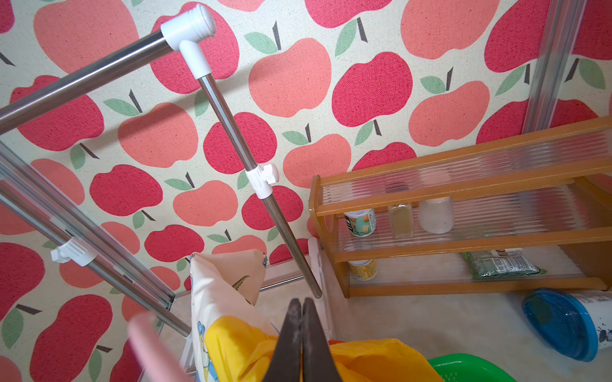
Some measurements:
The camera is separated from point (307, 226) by 0.679 m.
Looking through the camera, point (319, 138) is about 0.534 m away.
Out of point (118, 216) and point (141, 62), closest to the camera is point (141, 62).
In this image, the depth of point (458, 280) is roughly 0.486 m.
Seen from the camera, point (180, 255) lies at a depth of 0.699 m.
